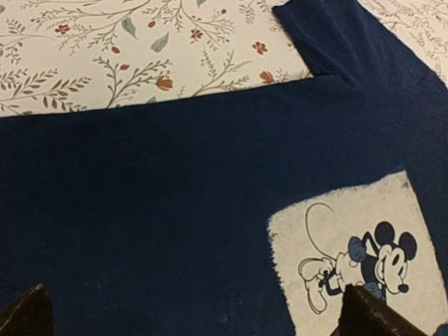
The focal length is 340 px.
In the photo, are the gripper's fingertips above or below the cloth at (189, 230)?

below

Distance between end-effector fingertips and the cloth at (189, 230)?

about 0.168 meters

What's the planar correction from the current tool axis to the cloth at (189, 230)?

left 0.006 meters and down 0.092 meters

